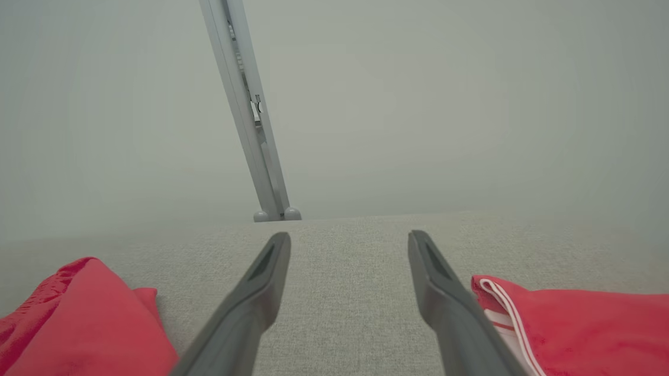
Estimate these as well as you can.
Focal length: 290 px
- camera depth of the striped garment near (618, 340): 6.9 inches
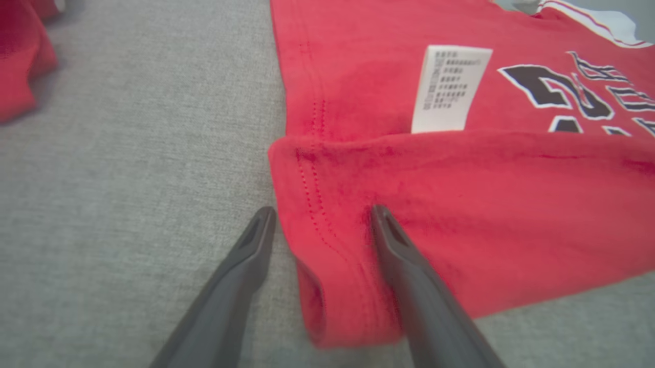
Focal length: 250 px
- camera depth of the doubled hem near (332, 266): 3.2 inches
